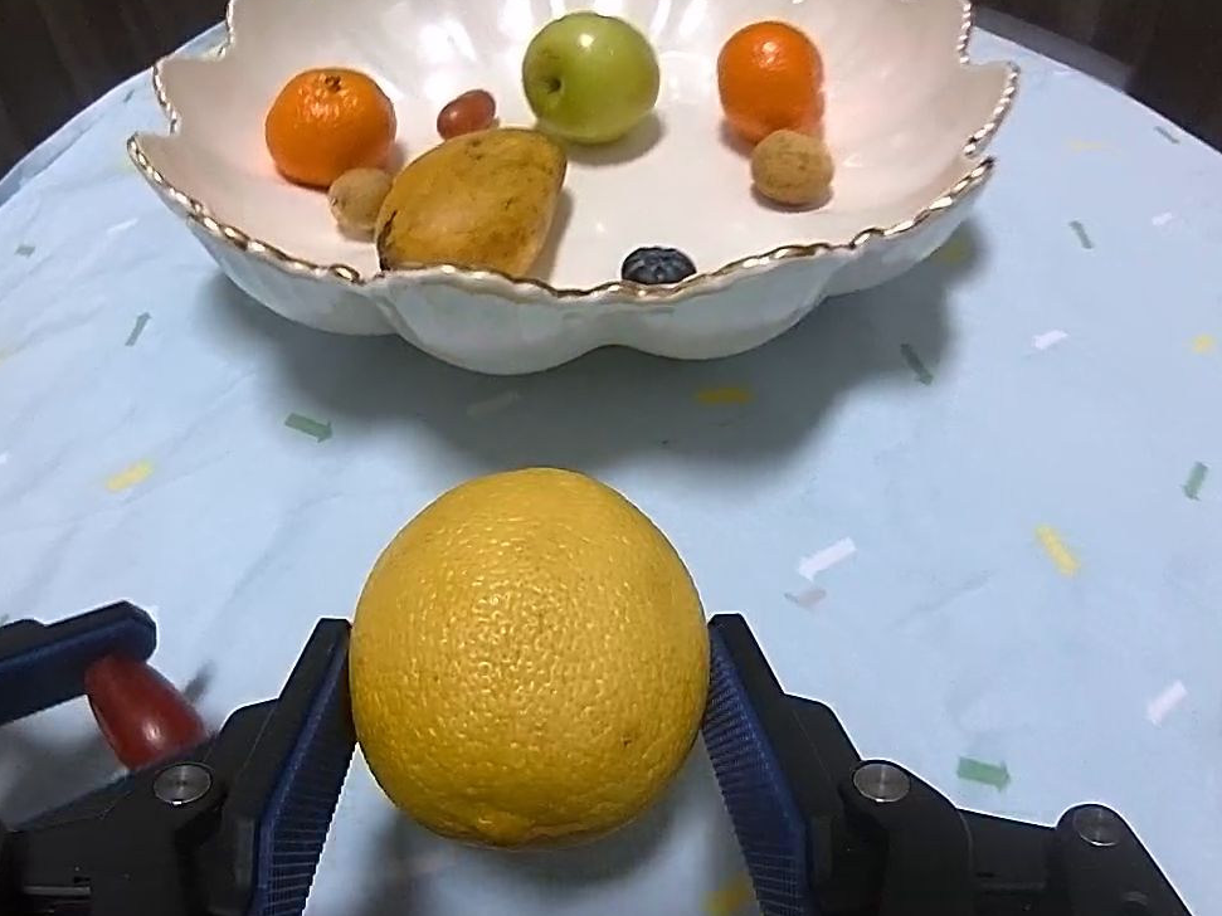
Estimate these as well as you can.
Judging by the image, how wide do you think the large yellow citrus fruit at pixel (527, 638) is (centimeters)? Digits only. 5.0
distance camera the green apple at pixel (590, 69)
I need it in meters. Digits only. 0.241
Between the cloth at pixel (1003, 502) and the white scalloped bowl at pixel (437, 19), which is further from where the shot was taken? white scalloped bowl
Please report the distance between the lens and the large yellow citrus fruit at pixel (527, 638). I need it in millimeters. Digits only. 93
